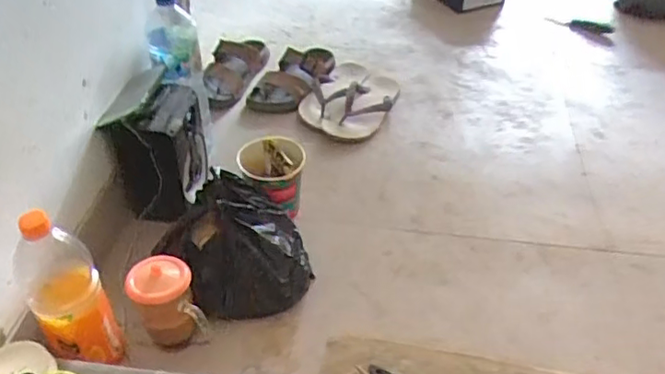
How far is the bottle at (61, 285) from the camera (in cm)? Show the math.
Edges: (30, 209), (107, 364)
True span ≈ 20.9 cm
Span in pixels = sqrt((107 - 30)^2 + (364 - 209)^2) = 173 px
Focal length ≈ 610 px
Distance from the camera = focal length * true span / span in pixels = 610 * 20.9 / 173 = 73.7 cm
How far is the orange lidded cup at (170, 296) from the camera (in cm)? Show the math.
Edges: (143, 259), (190, 343)
True span ≈ 12.7 cm
Span in pixels = sqrt((190 - 143)^2 + (343 - 259)^2) = 96 px
Distance from the camera = focal length * true span / span in pixels = 610 * 12.7 / 96 = 80.7 cm
